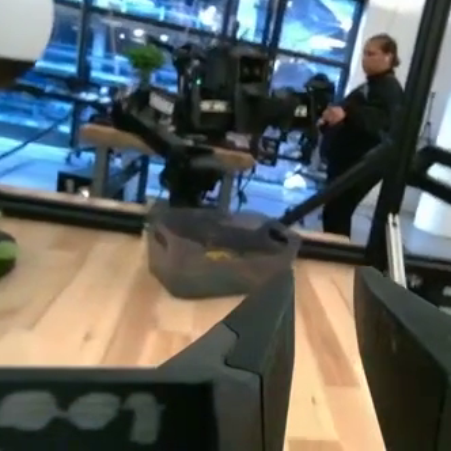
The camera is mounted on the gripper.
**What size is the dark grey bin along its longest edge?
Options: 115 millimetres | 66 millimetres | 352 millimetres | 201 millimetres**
201 millimetres

